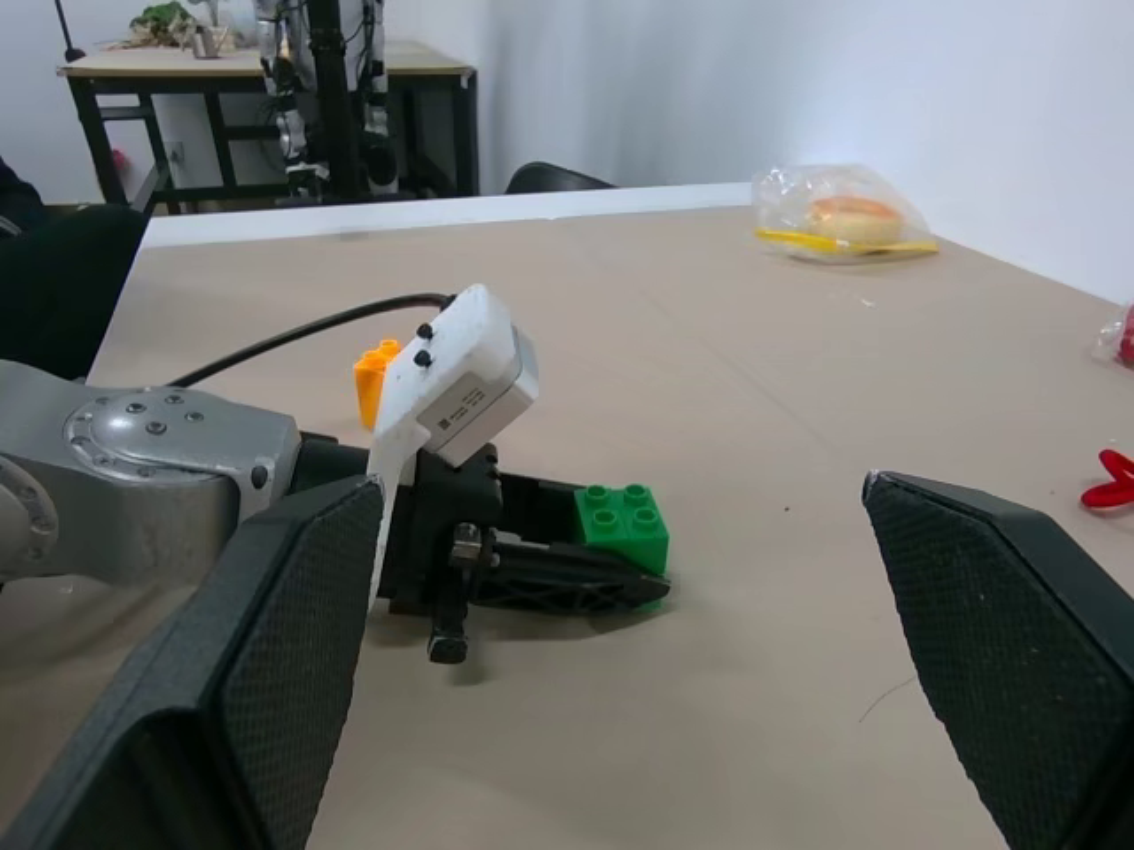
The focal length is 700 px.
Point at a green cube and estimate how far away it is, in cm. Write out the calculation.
Position in the image: (621, 521)
Edges: (581, 532), (664, 528)
Size in pixels = √((664 - 581)² + (532 - 528)²) = 83 px
Real size ≈ 3.2 cm
Distance = focal length × real size / size in pixels = 700 × 3.2 / 83 = 27.0 cm
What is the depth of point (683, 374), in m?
0.448
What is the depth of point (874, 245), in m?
0.678
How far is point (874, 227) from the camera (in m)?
0.683
